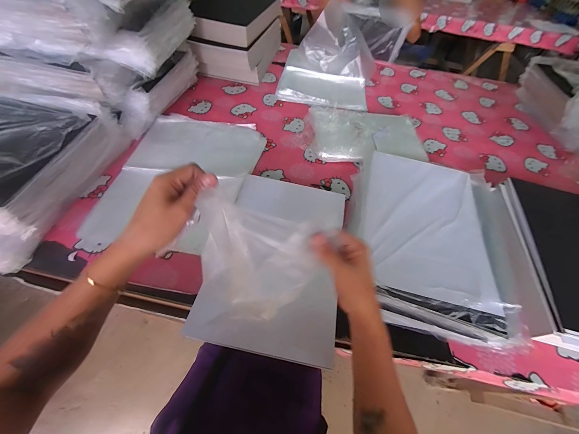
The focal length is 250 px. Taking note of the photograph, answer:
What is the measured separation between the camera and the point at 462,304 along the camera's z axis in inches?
17.51

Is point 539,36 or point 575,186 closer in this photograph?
point 575,186

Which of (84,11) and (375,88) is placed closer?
(84,11)

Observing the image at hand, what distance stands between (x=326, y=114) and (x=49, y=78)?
723mm

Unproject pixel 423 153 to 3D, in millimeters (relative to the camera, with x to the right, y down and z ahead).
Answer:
(398, -189, 743)

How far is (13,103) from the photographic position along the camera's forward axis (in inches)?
21.31

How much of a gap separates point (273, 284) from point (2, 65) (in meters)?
0.83

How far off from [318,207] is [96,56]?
0.61 metres

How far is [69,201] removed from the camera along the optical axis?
1.836ft

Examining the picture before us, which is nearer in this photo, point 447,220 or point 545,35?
point 447,220

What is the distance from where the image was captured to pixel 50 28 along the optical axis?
50.4 centimetres

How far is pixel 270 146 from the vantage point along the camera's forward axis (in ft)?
2.44

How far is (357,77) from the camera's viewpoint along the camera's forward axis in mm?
1003

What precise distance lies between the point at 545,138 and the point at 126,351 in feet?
6.39

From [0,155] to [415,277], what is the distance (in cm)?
79.7

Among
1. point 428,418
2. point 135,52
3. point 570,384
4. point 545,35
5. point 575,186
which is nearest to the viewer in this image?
point 570,384

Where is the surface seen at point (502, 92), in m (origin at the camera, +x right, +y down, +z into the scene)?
(0.941, -0.550, 1.099)

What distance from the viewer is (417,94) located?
1.03 metres

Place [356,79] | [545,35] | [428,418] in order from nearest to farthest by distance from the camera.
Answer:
[356,79] → [428,418] → [545,35]

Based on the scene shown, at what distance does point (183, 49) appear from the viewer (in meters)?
0.77

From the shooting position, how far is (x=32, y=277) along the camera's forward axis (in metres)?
0.49

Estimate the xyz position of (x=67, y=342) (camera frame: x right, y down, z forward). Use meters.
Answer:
(-0.272, 0.153, 0.304)

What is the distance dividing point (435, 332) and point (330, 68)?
40.59 inches
